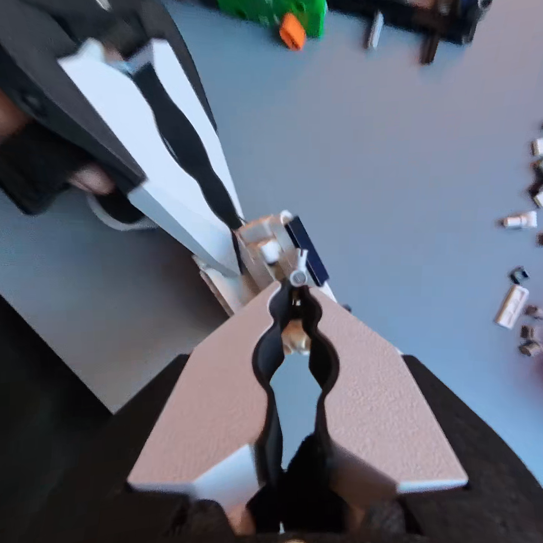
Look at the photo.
- whether pixel (347, 499) is farther from the viewer than the grey table @ (401, 136)
A: No
B: Yes
- A
- Please report the distance between the lens and pixel (533, 73).
A: 20 cm
B: 43 cm
- A
- Tell me how far into the scene pixel (337, 313) sits, measured from the camera.
A: 11 cm
B: 16 cm
C: 5 cm
D: 8 cm
- A
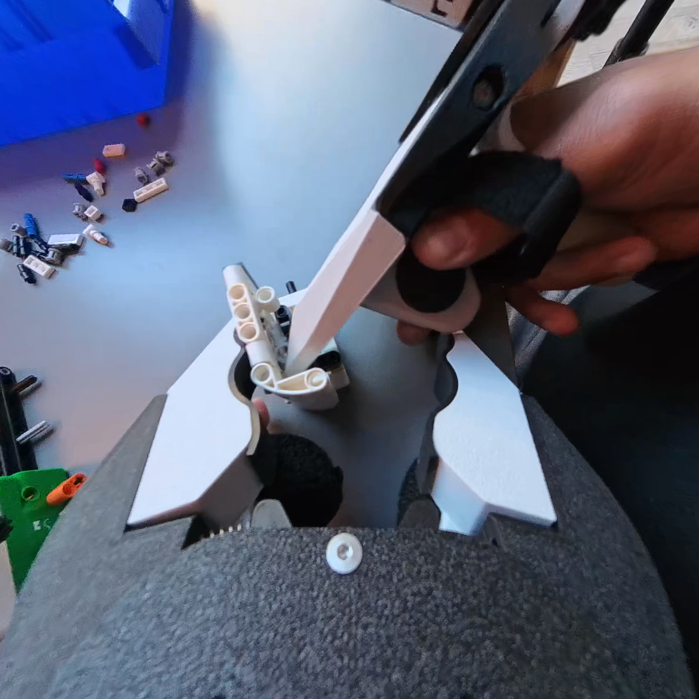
- whether pixel (341, 12) is farther from the viewer than pixel (348, 288)
A: No
B: Yes
- B
- Please report the distance between the lens and the blue bin @ (75, 64).
A: 20 cm
B: 2 cm
C: 9 cm
D: 4 cm
- A
- Tell me how far into the scene pixel (83, 142) sits, measured from the camera.
A: 14 cm
B: 24 cm
- B
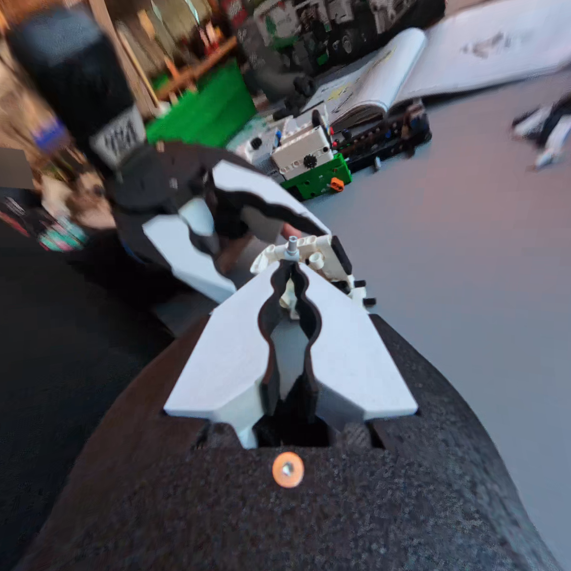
- whether the subassembly @ (321, 243) is farther from the viewer than the open instruction booklet @ (385, 80)
A: No
B: Yes
- A
- Please report the distance between the lens and the grey pin @ (291, 248).
A: 61 cm
B: 24 cm
C: 38 cm
D: 15 cm
- D
- Tell me how far into the scene pixel (217, 45) sits, measured from the camera.
A: 446 cm
B: 955 cm
- A
